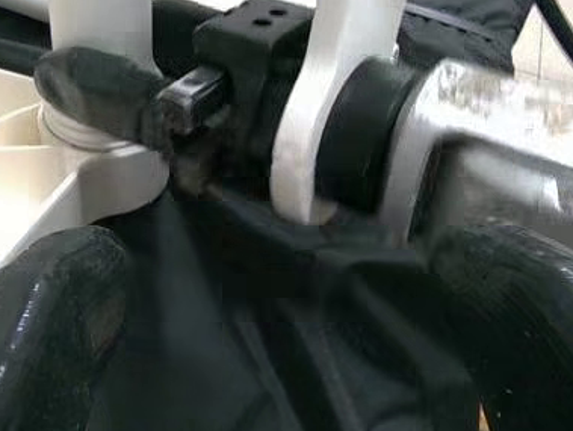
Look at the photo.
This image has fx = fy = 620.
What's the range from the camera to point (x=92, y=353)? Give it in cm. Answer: Somewhere near 8.1 centimeters.
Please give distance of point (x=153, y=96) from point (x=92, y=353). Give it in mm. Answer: It comes to 110 millimeters.
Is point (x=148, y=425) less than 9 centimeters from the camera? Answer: no
